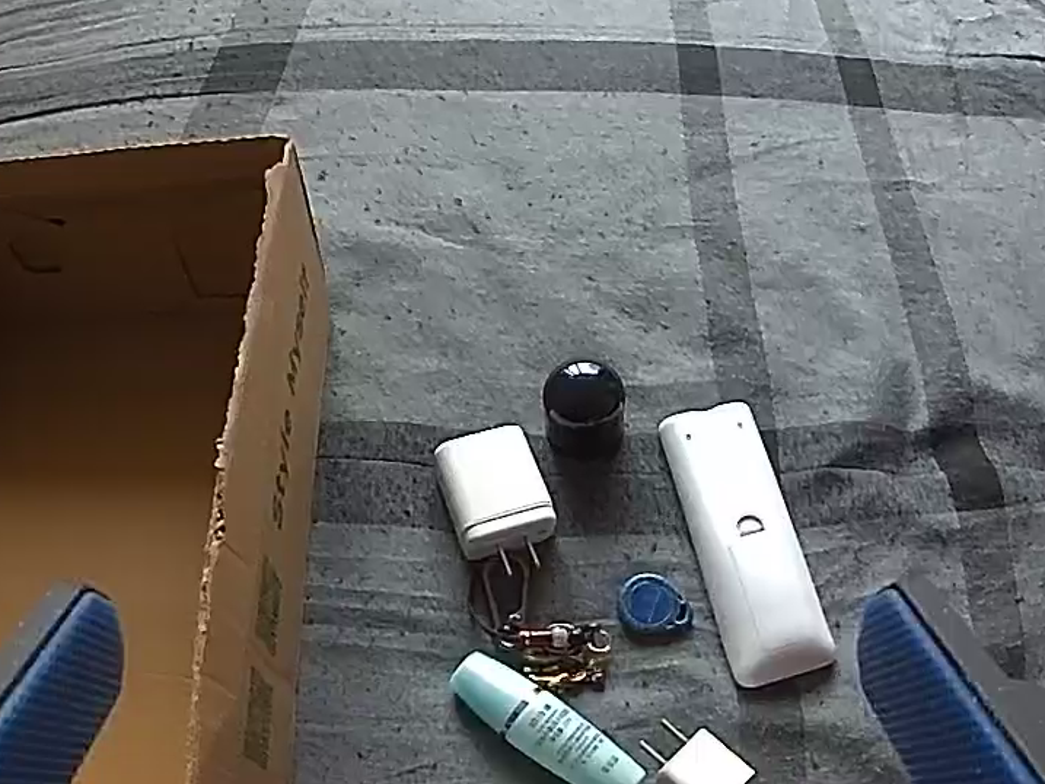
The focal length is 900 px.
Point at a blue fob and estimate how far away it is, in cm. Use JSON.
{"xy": [656, 605], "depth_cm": 37.0}
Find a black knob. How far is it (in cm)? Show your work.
Position in the image: (583, 405)
Opposite edges: (583, 359), (583, 461)
Apparent size = 461 − 359 = 102 px
Physical size ≈ 4.7 cm
Depth = focal length × physical size ÷ apparent size = 900 × 4.7 ÷ 102 = 41.5 cm
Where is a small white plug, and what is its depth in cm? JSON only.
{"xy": [700, 770], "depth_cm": 31.3}
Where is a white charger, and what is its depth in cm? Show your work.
Position in the image: (493, 488)
Opposite edges: (474, 431), (515, 553)
Apparent size = √((515 − 474)² + (553 − 431)²) = 129 px
Physical size ≈ 5.7 cm
Depth = focal length × physical size ÷ apparent size = 900 × 5.7 ÷ 129 = 39.8 cm
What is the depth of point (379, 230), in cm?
49.7
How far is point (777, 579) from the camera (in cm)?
36.0
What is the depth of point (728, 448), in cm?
40.4
